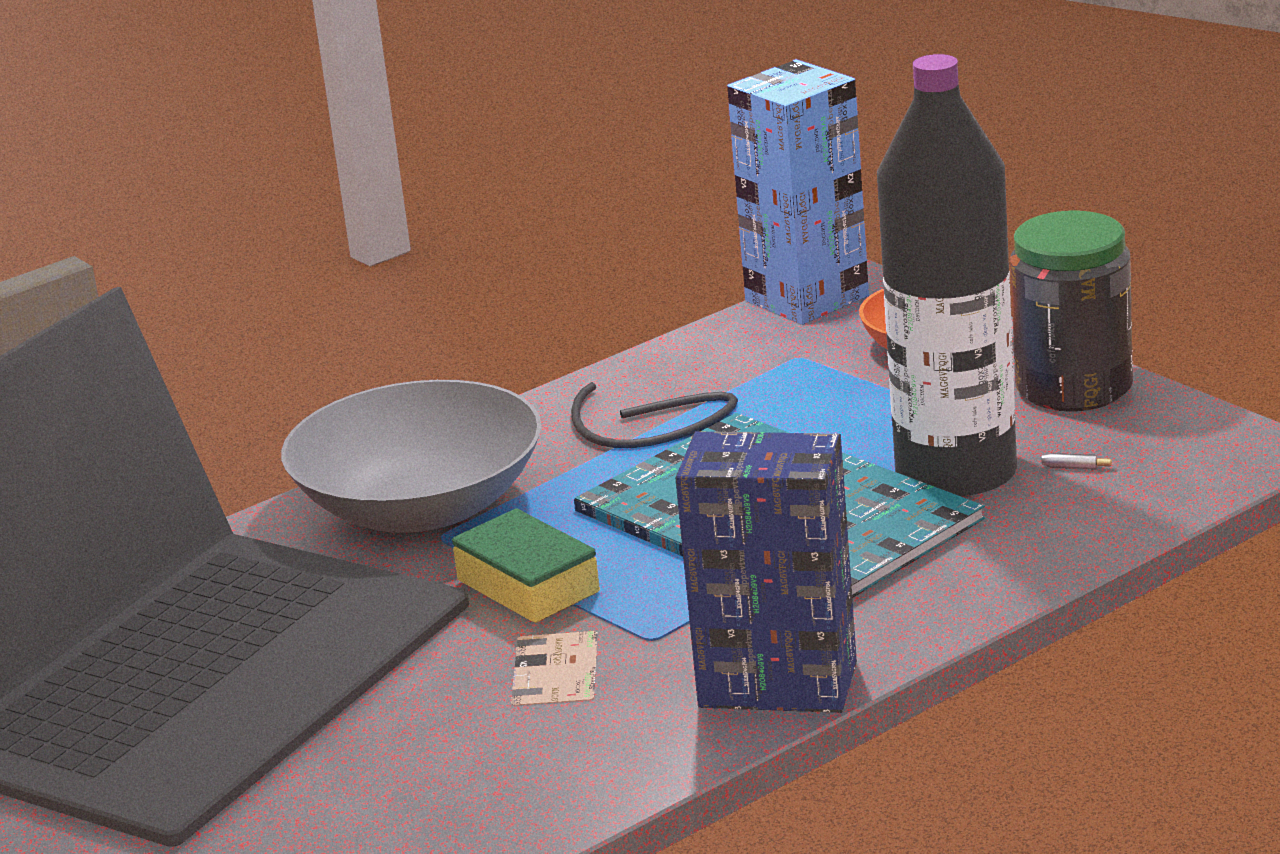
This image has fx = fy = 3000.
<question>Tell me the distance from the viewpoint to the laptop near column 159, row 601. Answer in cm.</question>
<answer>about 208 cm</answer>
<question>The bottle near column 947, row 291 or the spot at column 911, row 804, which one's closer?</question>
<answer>the bottle near column 947, row 291</answer>
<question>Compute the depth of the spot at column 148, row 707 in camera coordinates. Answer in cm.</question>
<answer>about 196 cm</answer>
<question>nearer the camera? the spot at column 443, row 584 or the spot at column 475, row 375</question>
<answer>the spot at column 443, row 584</answer>
